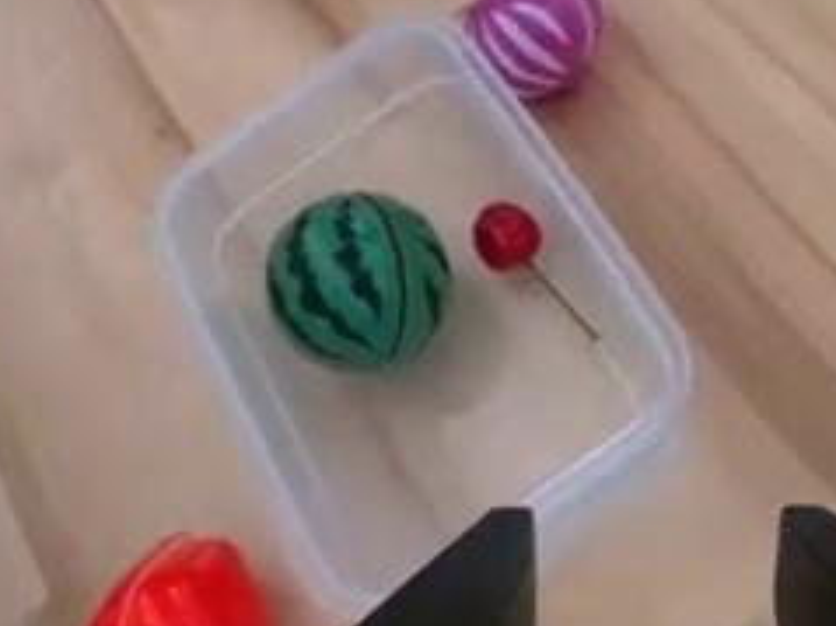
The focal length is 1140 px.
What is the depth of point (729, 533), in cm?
35.9
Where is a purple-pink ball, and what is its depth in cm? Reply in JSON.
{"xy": [540, 12], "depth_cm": 40.2}
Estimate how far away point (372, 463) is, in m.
0.403
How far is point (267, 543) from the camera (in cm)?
40.2
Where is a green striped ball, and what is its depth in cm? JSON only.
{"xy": [358, 260], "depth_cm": 36.5}
